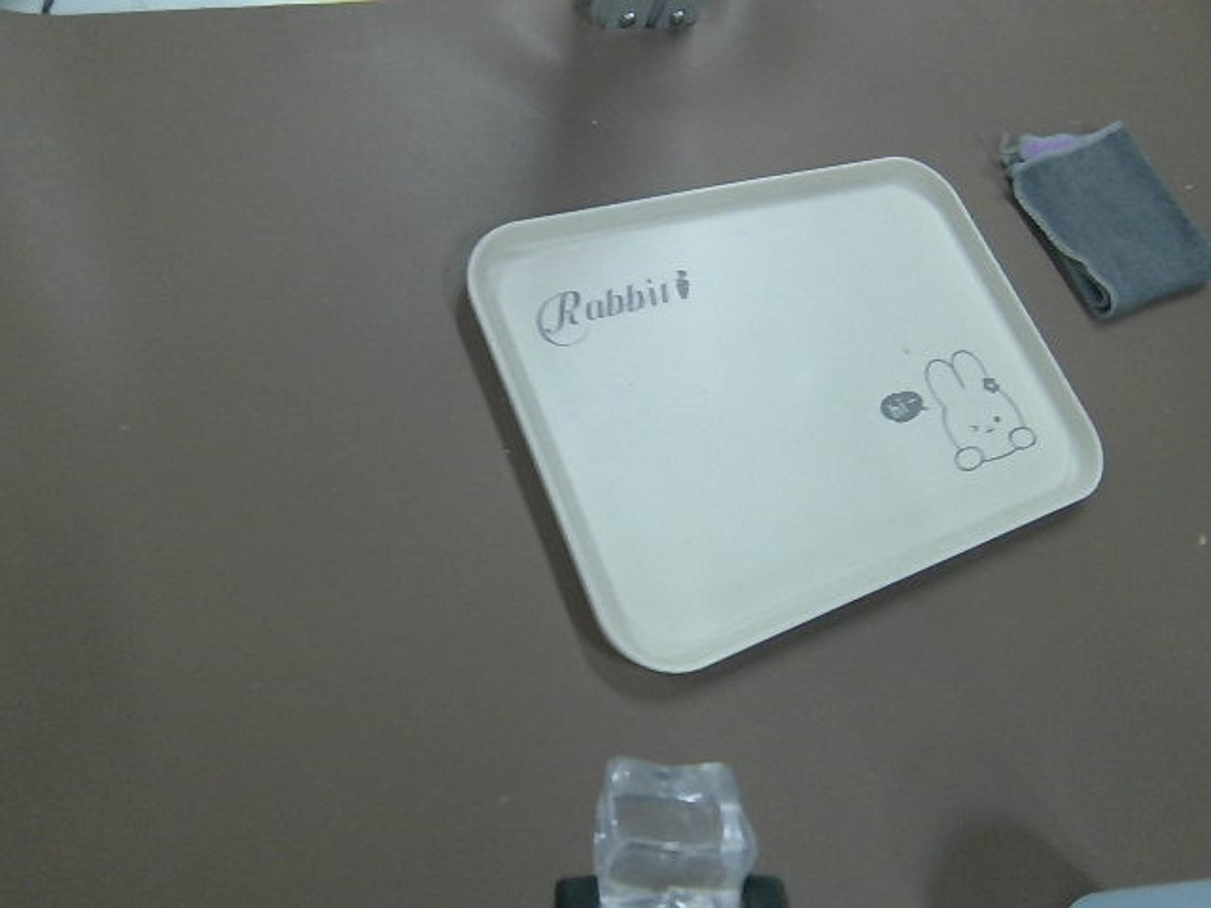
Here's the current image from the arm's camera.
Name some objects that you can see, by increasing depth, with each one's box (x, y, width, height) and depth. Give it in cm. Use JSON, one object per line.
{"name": "light blue object", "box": [594, 759, 163, 149], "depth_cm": 15.8}
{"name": "white rectangular tray", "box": [469, 159, 632, 513], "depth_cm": 42.8}
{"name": "folded gray cloth", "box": [1001, 123, 210, 197], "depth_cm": 55.9}

